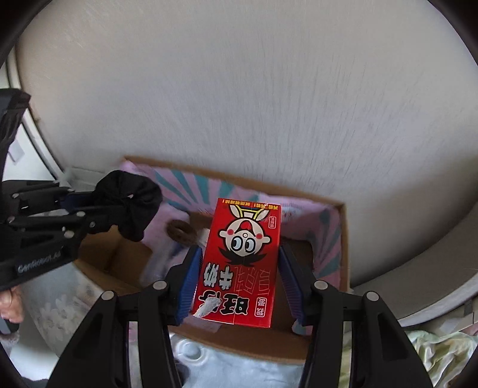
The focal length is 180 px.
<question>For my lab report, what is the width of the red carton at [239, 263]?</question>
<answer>about 5 cm</answer>
